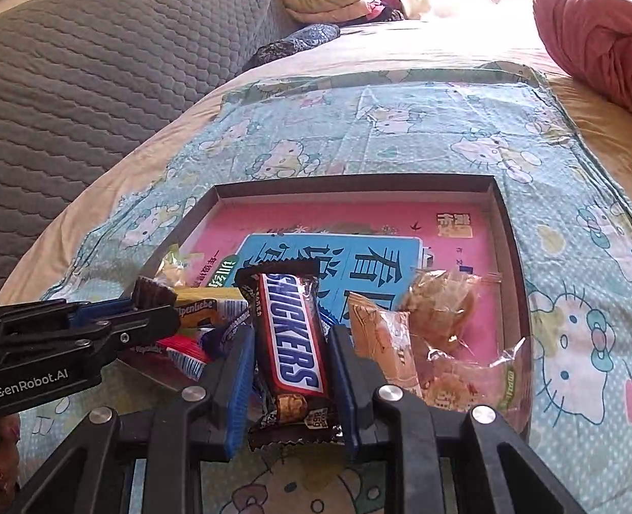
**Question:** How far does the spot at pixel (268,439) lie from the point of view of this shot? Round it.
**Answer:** 10 cm

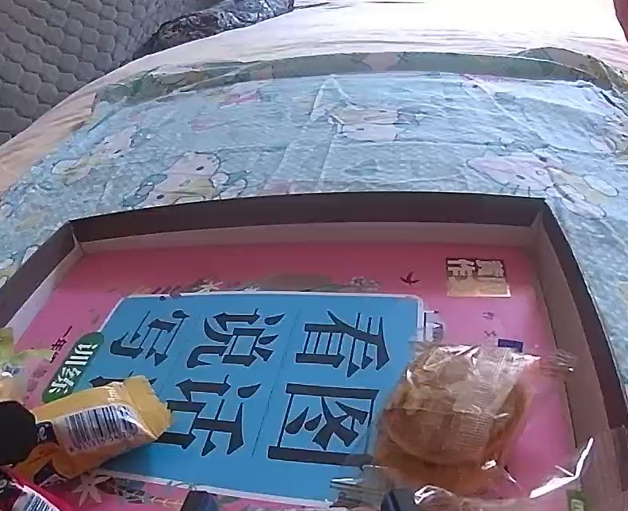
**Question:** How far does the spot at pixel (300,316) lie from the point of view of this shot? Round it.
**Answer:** 23 cm

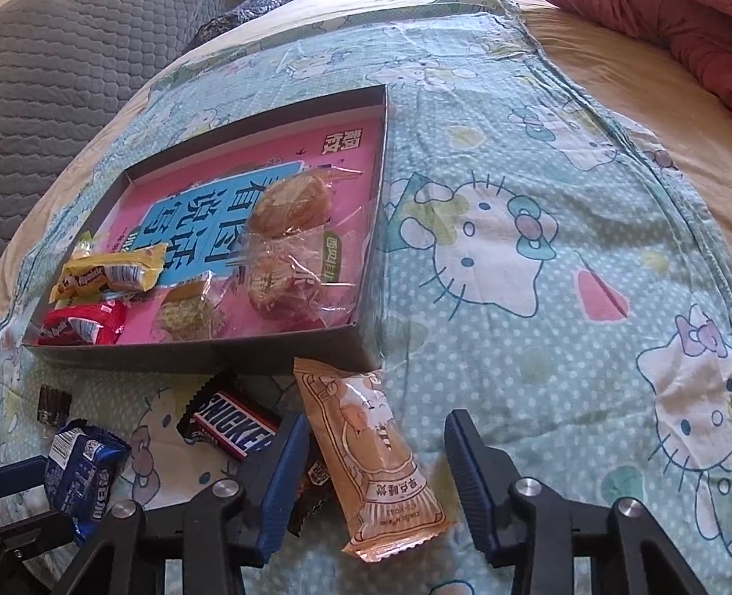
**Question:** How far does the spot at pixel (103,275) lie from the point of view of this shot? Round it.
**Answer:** 21 cm

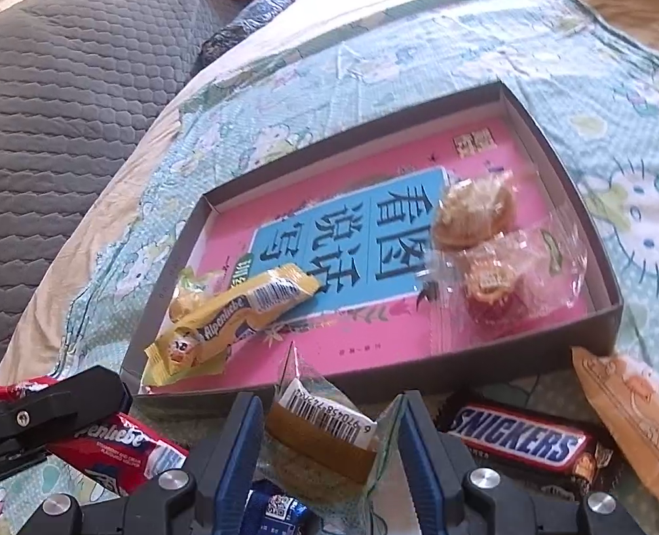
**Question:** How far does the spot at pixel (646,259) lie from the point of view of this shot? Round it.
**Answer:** 16 cm

